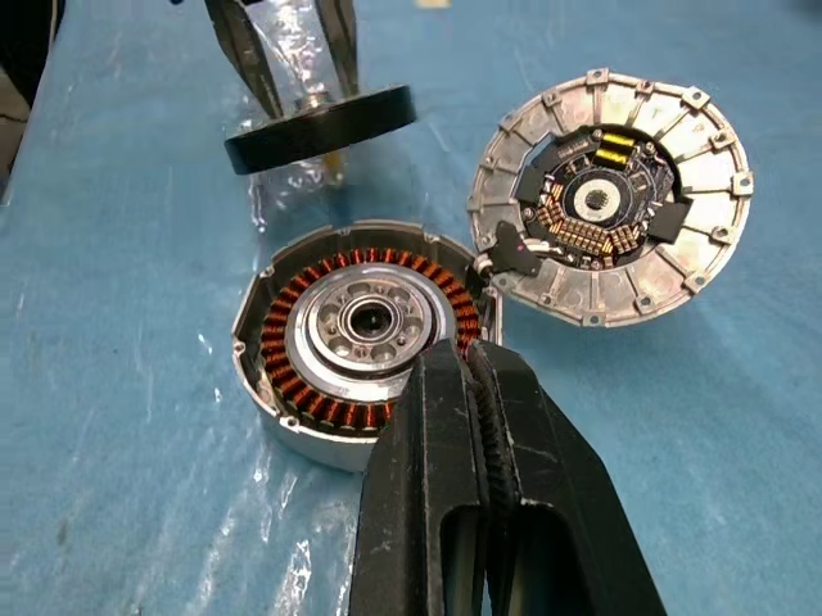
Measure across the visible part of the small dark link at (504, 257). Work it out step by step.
Actual span ≈ 1.4 cm
Endpoints: (492, 266), (524, 243)
Apparent span = √((524 − 492)² + (266 − 243)²) = 39 px
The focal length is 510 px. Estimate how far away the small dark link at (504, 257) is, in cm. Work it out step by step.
Depth = focal length × actual span ÷ apparent span = 510 × 1.4 ÷ 39 = 18.3 cm
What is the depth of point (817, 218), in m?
0.255
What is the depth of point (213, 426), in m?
0.187
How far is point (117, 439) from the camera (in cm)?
18.3
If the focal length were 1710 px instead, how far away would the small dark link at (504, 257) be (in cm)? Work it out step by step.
Depth = focal length × actual span ÷ apparent span = 1710 × 1.4 ÷ 39 = 61.4 cm
